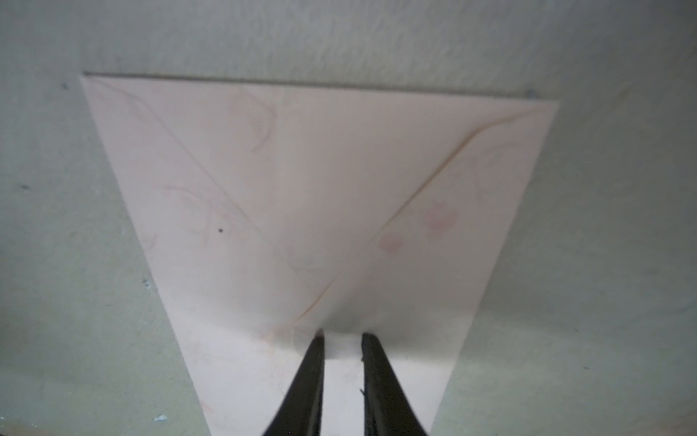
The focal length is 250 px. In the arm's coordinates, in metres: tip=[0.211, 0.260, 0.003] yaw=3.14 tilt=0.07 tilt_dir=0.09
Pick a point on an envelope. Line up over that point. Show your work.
Envelope: at (302, 181)
Where the gripper would land: (342, 355)
Error right in the image ~ -0.010 m
Error up in the image ~ 0.066 m
Image right, in the arm's axes = (cos(yaw), sin(yaw)) = (cos(3.14), sin(3.14)) = (-1.000, 0.002)
Image up, in the arm's axes = (-sin(yaw), cos(yaw)) = (-0.002, -1.000)
Move = error right * image right + error up * image up = -0.010 * (-1.000, 0.002) + 0.066 * (-0.002, -1.000) = (0.010, -0.066) m
New position = tip + move = (0.211, 0.260) + (0.010, -0.066) = (0.221, 0.194) m
Distance to move = sqrt(0.010**2 + (-0.066)**2) = 0.067 m
Lined up to begin with (within 0.02 m)? 0.067 >= 0.02, so no
